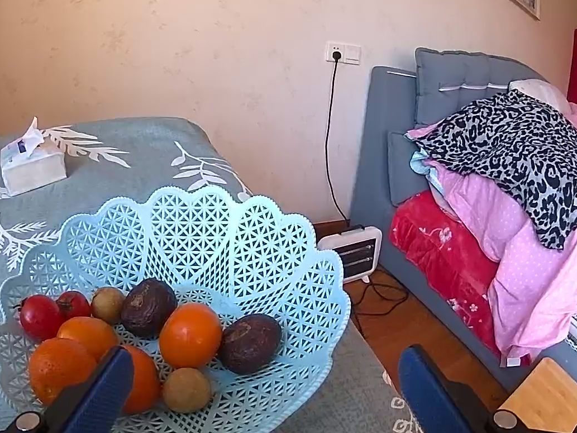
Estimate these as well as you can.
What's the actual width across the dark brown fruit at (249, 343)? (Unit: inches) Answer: 1.5
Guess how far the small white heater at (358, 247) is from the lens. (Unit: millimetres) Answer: 1338
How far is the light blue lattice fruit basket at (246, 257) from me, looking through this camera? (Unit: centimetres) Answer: 25.8
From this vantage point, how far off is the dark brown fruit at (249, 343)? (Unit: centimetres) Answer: 18.7
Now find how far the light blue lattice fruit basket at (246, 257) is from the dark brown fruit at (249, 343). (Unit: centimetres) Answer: 8.5
